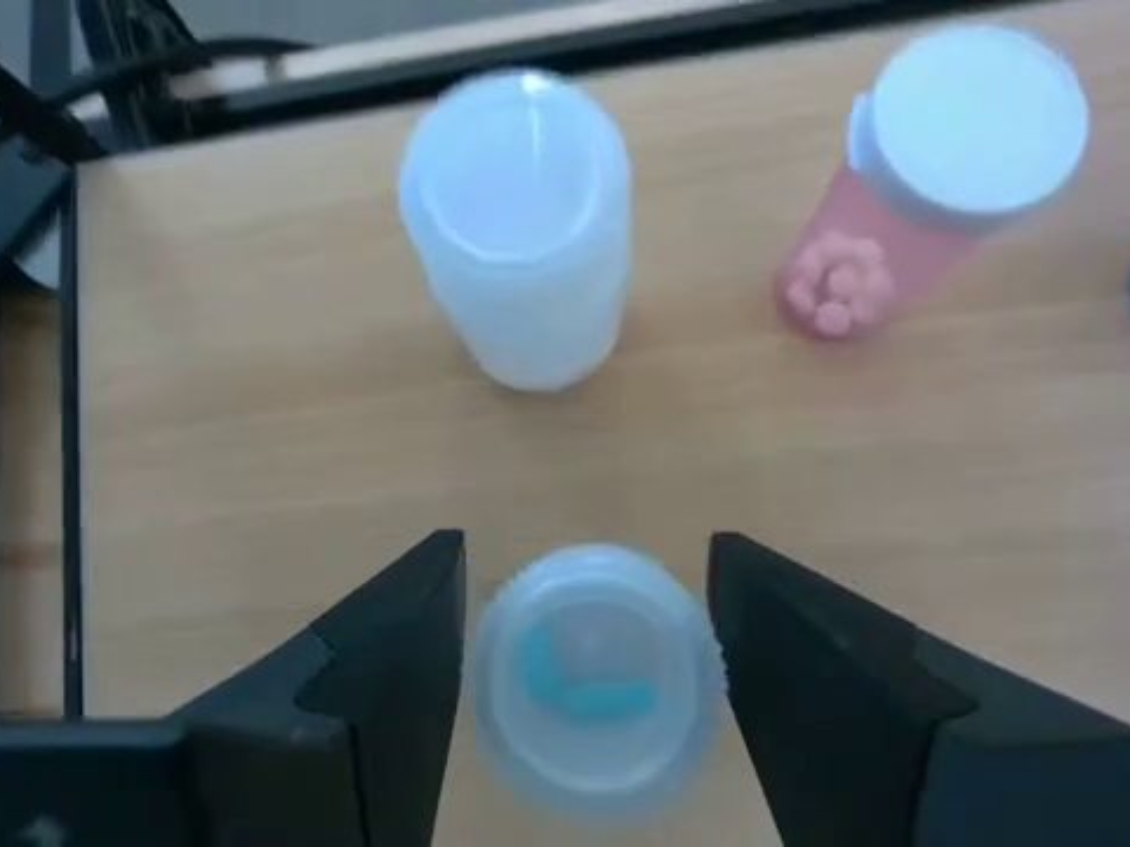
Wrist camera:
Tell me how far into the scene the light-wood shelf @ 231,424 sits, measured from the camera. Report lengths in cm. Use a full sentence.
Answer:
Relative to the camera, the light-wood shelf @ 231,424 sits at a depth of 16.5 cm.
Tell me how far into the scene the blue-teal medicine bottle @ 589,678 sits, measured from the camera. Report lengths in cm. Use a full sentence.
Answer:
Relative to the camera, the blue-teal medicine bottle @ 589,678 sits at a depth of 9.2 cm.
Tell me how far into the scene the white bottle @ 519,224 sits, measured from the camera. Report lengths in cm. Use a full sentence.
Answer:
Relative to the camera, the white bottle @ 519,224 sits at a depth of 10.1 cm.
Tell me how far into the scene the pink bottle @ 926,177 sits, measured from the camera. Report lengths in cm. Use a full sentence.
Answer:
Relative to the camera, the pink bottle @ 926,177 sits at a depth of 9.5 cm.
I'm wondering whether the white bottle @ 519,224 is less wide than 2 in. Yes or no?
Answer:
Yes.
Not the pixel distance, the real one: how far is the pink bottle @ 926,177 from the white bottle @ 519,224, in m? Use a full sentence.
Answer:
Between the pink bottle @ 926,177 and the white bottle @ 519,224, the distance is 0.052 m.
